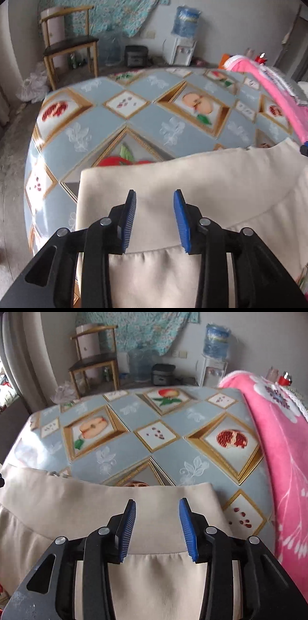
### For this image, is the folded garment at x=200, y=179 less than 300 mm away from the camera?
[A] Yes
[B] No
A

### For this image, is the point at x=229, y=190 less than 330 mm away from the camera?
[A] No
[B] Yes
B

### For this image, is the patterned tablecloth at x=110, y=123 less than 100 mm away from the camera?
[A] Yes
[B] No
B

### For this image, is the point at x=187, y=149 less than 100 mm away from the camera?
[A] Yes
[B] No
B

### For this image, is the point at x=120, y=214 less than 130 mm away from the camera?
[A] No
[B] Yes
B

